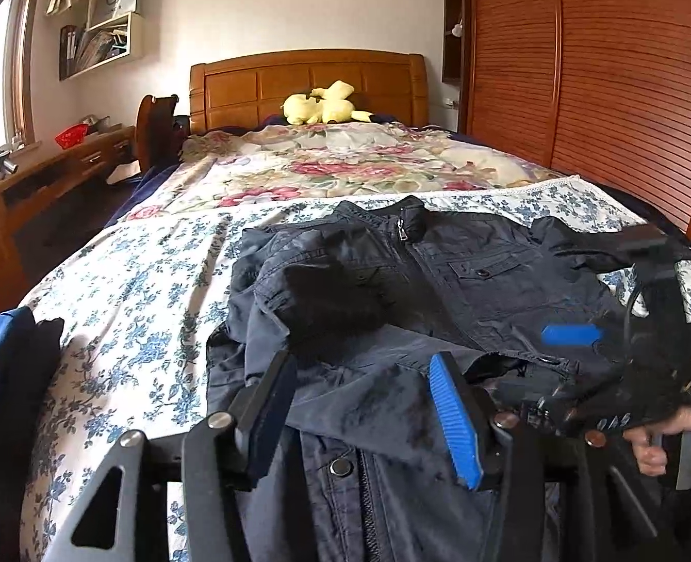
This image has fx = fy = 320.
Tell me: the point at (430, 233) or the point at (507, 104), which is nearer the camera?
point at (430, 233)

Looking at this photo, what's the depth of the point at (487, 293), in centimeters?
38.0

So how far away from us is the point at (322, 403) in this picture, in centimeters?
22.1

Could you tell me how far apart the point at (251, 155) and the point at (487, 293) really are, in centimeters?
110.5

From the camera, how far is the point at (251, 155), in centimeters?
117.3

How far does the camera sit from the point at (104, 291), in centimeters?
40.6

Range to the point at (536, 76), in centimeters?
93.1

